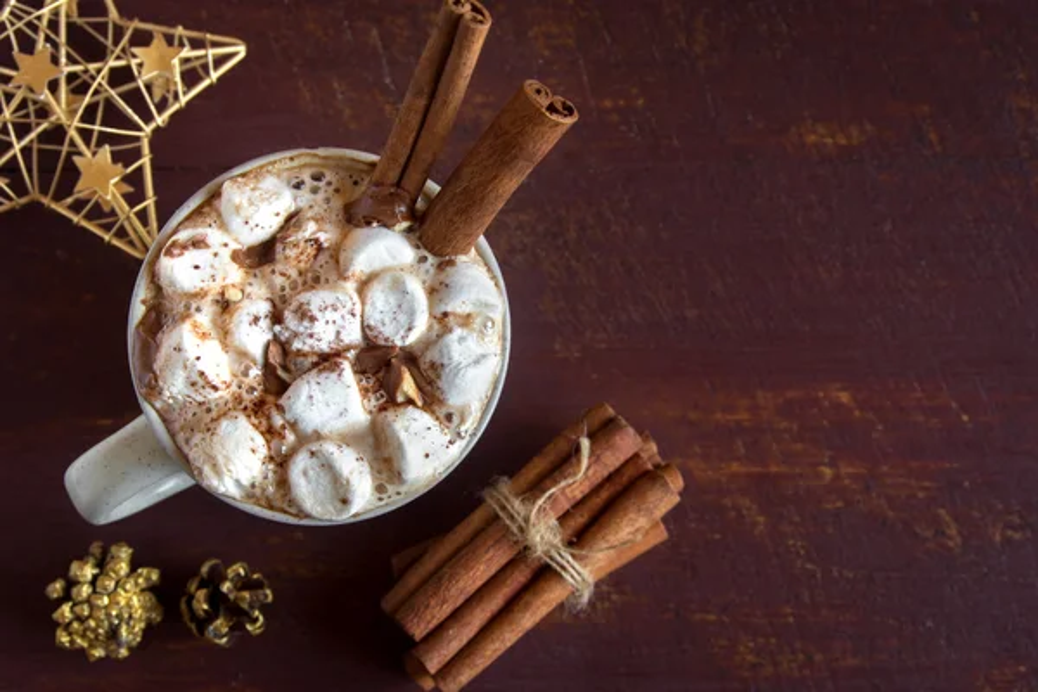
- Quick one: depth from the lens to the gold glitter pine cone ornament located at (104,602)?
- 39.5 cm
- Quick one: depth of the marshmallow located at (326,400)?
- 33.6 cm
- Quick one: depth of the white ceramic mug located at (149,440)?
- 35.3 cm
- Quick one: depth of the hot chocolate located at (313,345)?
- 33.6 cm
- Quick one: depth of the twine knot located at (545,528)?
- 38.8 cm
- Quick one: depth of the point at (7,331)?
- 41.3 cm
